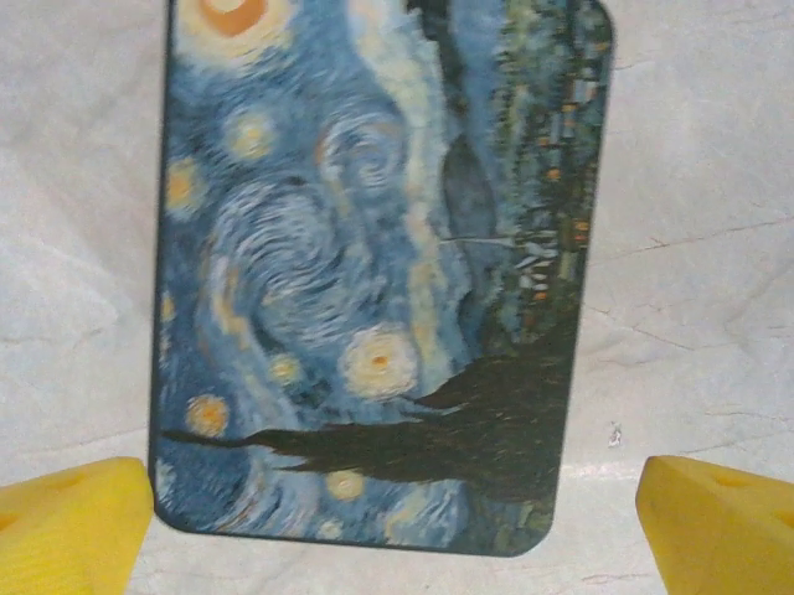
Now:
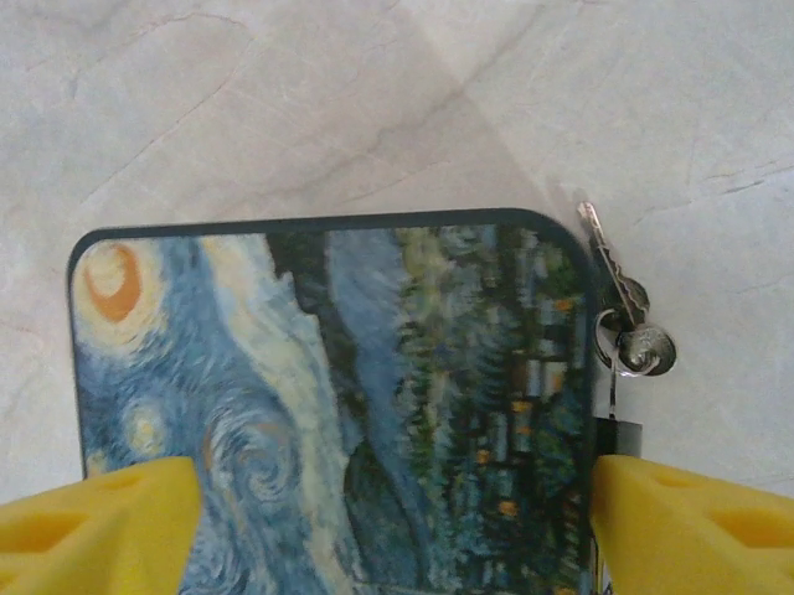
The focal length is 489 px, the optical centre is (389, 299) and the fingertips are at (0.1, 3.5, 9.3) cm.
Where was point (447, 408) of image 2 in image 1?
[523, 109]
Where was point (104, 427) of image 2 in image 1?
[199, 134]
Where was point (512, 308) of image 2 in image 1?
[571, 46]
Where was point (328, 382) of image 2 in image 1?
[439, 91]
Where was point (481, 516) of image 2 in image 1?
[538, 181]
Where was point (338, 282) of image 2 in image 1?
[457, 18]
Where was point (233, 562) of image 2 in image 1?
[332, 242]
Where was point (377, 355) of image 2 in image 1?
[480, 72]
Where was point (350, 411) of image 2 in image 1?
[454, 112]
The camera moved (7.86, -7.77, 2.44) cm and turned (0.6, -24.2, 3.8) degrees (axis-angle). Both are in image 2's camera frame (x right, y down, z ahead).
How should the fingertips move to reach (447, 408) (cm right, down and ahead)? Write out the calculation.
Match in image 1: (523, 109)
Lens distortion: small
With the camera's turn undone = (523, 109) rotated by (-0.6, 24.2, -3.8) degrees = (773, 52)
Parallax in y = 52 - 408 = -356 px
Pixels from centre = 52 - 299 = -247 px
Depth = (focal length × move down - pixels from centre × move ahead) / parallax = (489 × (-7.77) - (-247) × 2.44) / (-356) = (-3799.53 - (-602.68)) / (-356) = -3196.85 / (-356) = 9.0 cm
Right of the camera = (x - centre x) × depth / focal length = (447 - 389) × 9.0 / 489 = 1.1 cm
Down from the camera = (y - centre y) × depth / focal length = (408 - 299) × 9.0 / 489 = 2.0 cm
From the fingertips = (right, down, depth) - fingertips = (1.1, 2.0, 9.0) - (0.1, 3.5, 9.3) = (1.0, -1.5, -0.3) cm
If I closed now, would that point be between the fingertips? maybe
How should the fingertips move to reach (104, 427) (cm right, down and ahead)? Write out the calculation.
Match in image 1: (199, 134)
Lens distortion: small
With the camera's turn undone = (199, 134) rotated by (-0.6, 24.2, -3.8) degrees = (405, 157)
Parallax in x = 405 - 104 = 301 px
Pixels from centre = 405 - 389 = 16 px
Depth = (focal length × move right - pixels from centre × move ahead) / parallax = (489 × 7.86 - 16 × 2.44) / 301 = (3843.54 - 39.04) / 301 = 3804.5 / 301 = 12.6 cm
Right of the camera = (x - centre x) × depth / focal length = (104 - 389) × 12.6 / 489 = -7.3 cm
Down from the camera = (y - centre y) × depth / focal length = (427 - 299) × 12.6 / 489 = 3.3 cm
From the fingertips = (right, down, depth) - fingertips = (-7.3, 3.3, 12.6) - (0.1, 3.5, 9.3) = (-7.4, -0.2, 3.3) cm
If I closed now, would that point be between the fingertips? no
